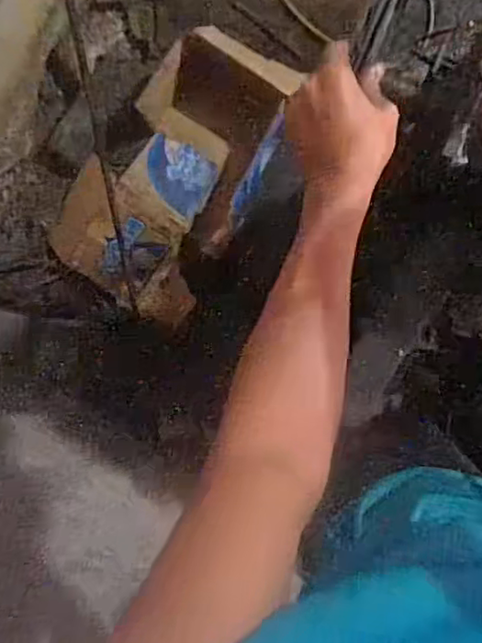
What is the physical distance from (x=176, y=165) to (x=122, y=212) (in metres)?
0.16

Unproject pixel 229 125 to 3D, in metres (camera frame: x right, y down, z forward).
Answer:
(-0.026, -0.412, 1.341)

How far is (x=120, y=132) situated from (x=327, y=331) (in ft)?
3.44

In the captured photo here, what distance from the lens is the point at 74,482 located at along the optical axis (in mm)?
1201

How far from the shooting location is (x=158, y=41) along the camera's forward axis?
1.42 m

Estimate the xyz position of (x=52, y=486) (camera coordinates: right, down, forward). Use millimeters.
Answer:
(-346, 303, 1139)

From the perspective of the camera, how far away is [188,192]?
1403 mm

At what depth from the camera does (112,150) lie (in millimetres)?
1376

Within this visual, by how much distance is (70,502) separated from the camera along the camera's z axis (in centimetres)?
113.6

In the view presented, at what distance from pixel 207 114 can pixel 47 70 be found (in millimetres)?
356

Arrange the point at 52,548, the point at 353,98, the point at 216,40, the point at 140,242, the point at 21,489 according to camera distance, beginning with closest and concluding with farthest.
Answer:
the point at 353,98
the point at 52,548
the point at 21,489
the point at 216,40
the point at 140,242

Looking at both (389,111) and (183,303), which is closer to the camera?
(389,111)

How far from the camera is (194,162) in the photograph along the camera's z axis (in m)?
1.39

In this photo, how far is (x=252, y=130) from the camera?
1.33m

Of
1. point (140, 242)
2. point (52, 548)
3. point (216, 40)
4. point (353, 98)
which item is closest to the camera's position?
point (353, 98)

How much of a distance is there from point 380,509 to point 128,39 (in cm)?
124.2

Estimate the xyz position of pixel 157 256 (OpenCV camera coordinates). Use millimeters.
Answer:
(-189, -145, 1421)

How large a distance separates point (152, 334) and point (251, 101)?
0.55 metres

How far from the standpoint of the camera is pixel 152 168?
1.38 m

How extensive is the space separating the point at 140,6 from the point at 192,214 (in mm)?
457

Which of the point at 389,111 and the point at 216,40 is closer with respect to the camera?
the point at 389,111

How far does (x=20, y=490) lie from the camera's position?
1.05m

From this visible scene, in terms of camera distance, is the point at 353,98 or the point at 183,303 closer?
the point at 353,98
